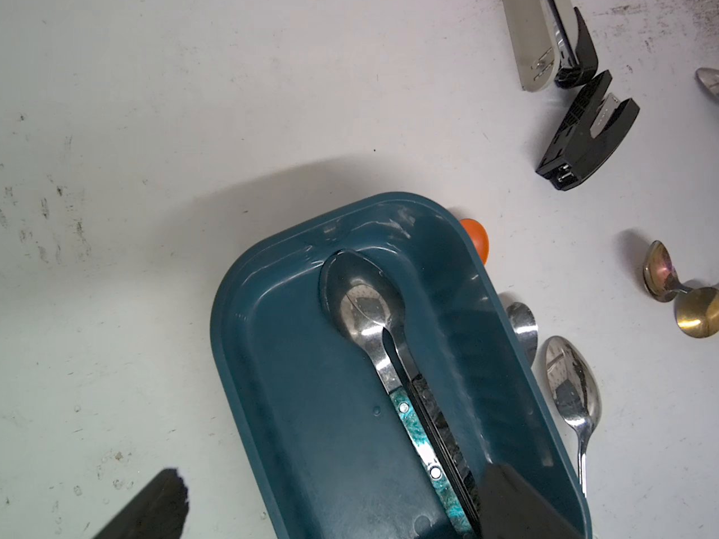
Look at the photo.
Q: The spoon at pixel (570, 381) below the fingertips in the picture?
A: No.
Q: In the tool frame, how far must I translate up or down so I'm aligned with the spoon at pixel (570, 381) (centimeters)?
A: Move 12cm down.
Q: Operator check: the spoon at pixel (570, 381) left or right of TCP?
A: I'd say right.
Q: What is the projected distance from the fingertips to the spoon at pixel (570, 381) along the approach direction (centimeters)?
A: 17cm more.
